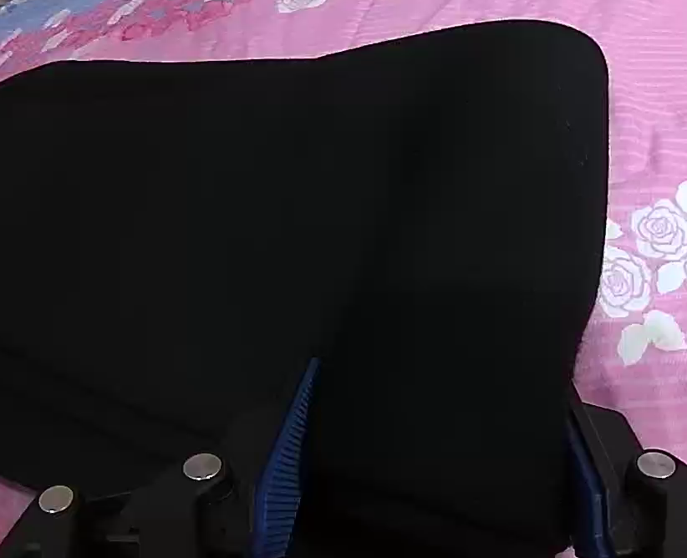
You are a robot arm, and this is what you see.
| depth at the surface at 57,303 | 18 cm |
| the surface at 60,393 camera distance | 16 cm |
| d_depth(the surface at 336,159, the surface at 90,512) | 11 cm |
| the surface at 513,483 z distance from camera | 9 cm |
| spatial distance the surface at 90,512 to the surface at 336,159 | 14 cm |
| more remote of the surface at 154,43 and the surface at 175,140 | The surface at 154,43 |
